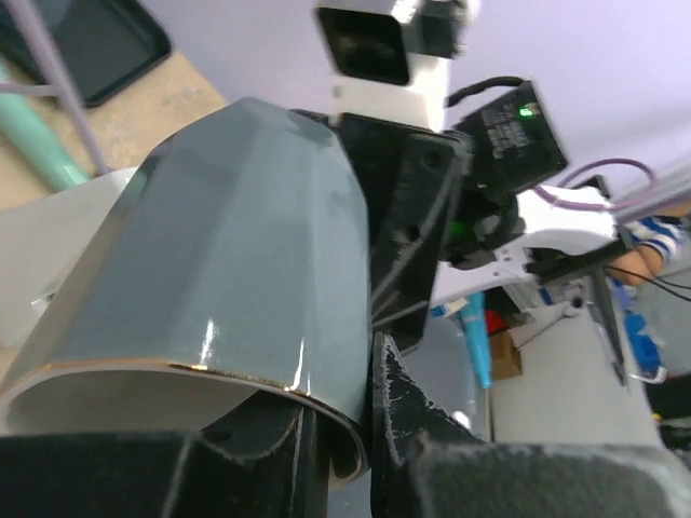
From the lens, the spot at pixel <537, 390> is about 256.5 centimetres away.
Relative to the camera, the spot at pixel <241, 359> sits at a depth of 8.6 centimetres.
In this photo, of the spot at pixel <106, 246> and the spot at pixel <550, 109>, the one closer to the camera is the spot at pixel <106, 246>.
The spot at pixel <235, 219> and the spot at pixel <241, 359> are 3.7 centimetres apart.
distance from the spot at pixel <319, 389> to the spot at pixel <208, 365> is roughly 2.1 centimetres
